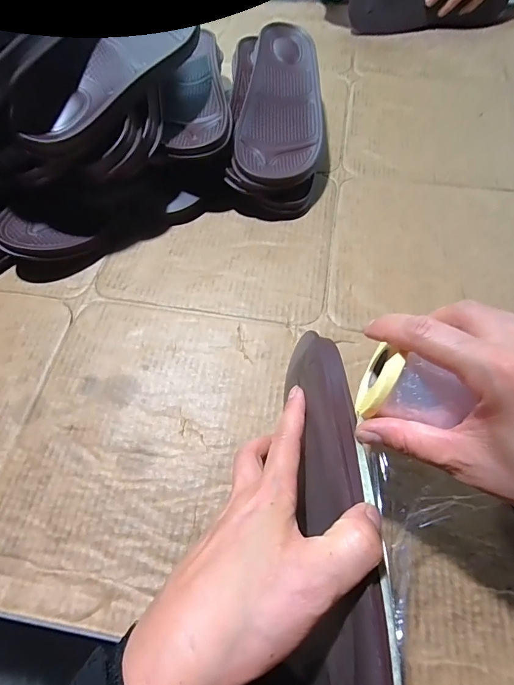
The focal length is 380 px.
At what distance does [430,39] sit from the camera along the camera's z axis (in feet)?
2.163

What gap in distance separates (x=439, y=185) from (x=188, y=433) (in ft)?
1.385

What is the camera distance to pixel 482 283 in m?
0.388

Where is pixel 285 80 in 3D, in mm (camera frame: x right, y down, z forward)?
(35, -321, 464)

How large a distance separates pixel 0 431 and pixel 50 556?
0.114 meters

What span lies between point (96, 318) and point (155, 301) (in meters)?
0.059

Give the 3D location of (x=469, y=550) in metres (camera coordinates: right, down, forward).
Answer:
(0.153, 0.150, 0.273)

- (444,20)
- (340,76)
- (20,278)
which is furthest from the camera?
(444,20)

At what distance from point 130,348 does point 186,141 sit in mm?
237

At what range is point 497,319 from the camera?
0.192 metres

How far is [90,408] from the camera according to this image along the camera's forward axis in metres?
0.327

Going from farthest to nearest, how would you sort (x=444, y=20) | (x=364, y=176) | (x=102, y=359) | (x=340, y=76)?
(x=444, y=20) → (x=340, y=76) → (x=364, y=176) → (x=102, y=359)

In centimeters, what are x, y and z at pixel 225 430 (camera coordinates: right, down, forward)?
(-2.6, 7.3, 31.3)

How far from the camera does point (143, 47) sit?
1.255 feet

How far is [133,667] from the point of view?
157 millimetres

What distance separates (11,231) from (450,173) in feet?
1.675

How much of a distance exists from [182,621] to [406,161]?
1.759 ft

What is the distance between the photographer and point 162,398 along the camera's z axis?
0.328 m

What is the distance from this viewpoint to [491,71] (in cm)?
58.8

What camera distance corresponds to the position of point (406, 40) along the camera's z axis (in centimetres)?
65.8

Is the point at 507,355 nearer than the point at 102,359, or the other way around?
the point at 507,355

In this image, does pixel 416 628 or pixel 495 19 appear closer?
pixel 416 628

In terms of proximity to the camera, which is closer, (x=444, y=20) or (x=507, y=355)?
(x=507, y=355)
